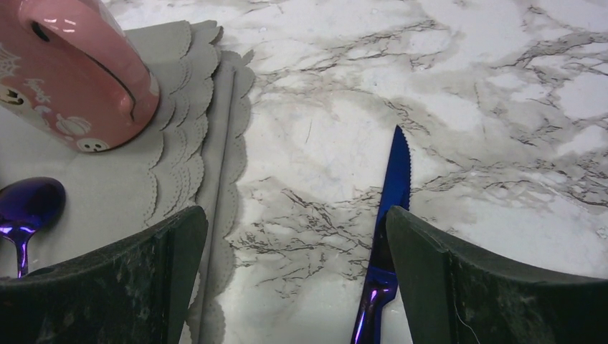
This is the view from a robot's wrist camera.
Looking down from my wrist, is the spoon off to my left? Return a boolean.
Answer: true
How far must the fingertips go to be at the knife? Give it in metres. No need to be exact.
Answer: Roughly 0.07 m.
Forward distance along the tool axis, fingertips to the spoon? Give it in metres. No need to be exact.
Answer: 0.04 m in the pointing direction.
